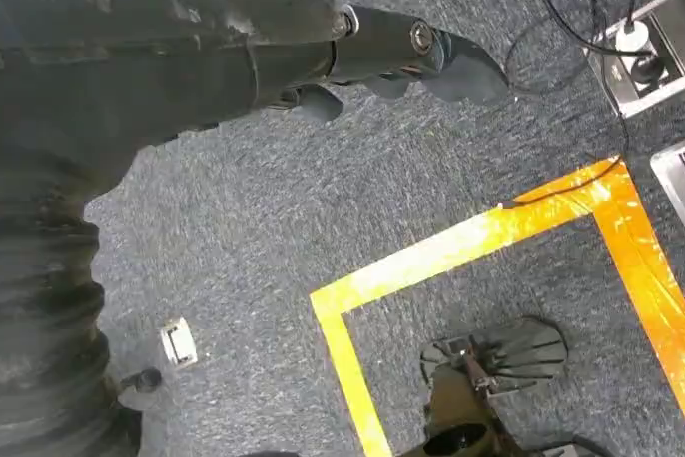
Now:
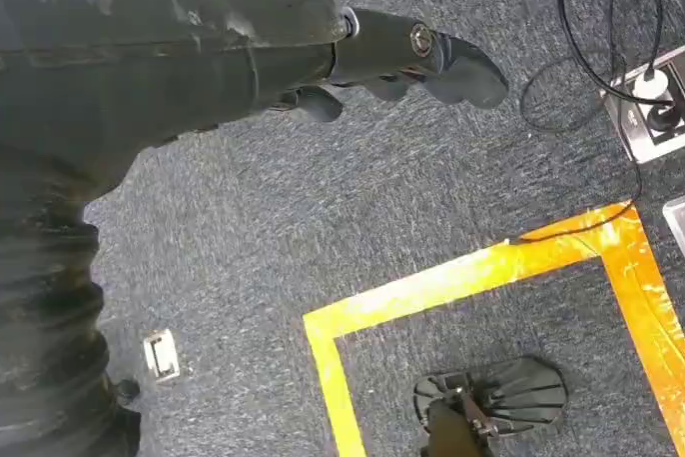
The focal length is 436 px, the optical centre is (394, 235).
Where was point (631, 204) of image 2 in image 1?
[619, 159]
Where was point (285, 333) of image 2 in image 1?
[294, 312]
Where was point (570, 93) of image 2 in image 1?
[554, 53]
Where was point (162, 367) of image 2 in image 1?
[180, 354]
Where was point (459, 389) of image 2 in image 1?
[463, 352]
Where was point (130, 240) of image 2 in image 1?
[138, 235]
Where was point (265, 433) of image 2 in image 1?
[283, 409]
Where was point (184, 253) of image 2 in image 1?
[191, 243]
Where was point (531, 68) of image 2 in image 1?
[514, 31]
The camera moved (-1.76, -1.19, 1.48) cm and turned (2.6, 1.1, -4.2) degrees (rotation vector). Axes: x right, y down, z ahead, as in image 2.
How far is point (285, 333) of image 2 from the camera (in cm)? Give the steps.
Same point in image 1: (294, 312)
Lens distortion: small
Without the rotation = (294, 312) rotated by (-2.6, -1.1, 4.2) degrees = (278, 325)
Disparity in y = 325 - 333 = -8 px, too small to triangulate
Depth ≈ 84.8 cm
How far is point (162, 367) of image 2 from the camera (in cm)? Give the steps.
Same point in image 1: (180, 354)
Lens distortion: small
Without the rotation = (180, 354) rotated by (-2.6, -1.1, 4.2) degrees = (158, 360)
Disparity in y = 360 - 367 = -7 px, too small to triangulate
Depth ≈ 102.9 cm
